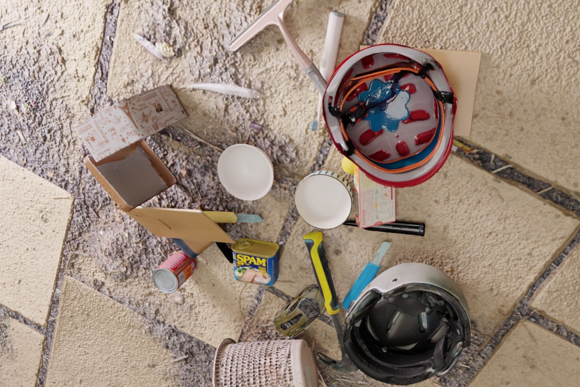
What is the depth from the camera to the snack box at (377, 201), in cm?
94.6
